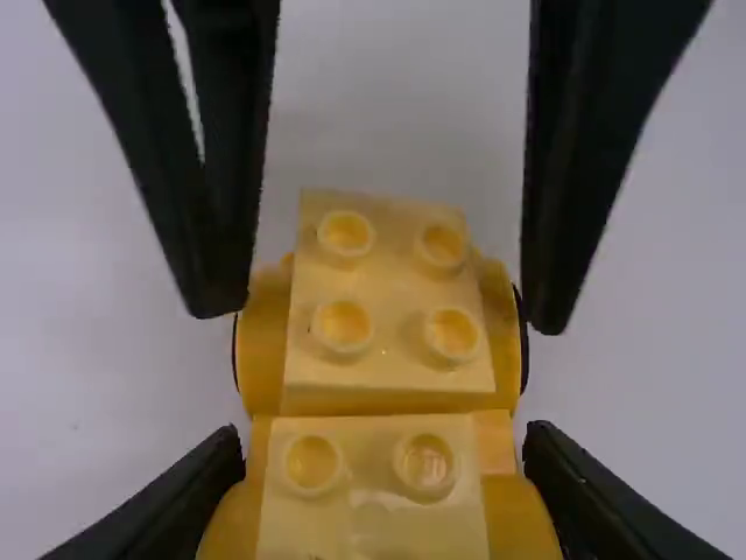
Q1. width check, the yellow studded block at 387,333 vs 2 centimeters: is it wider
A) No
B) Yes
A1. B) Yes

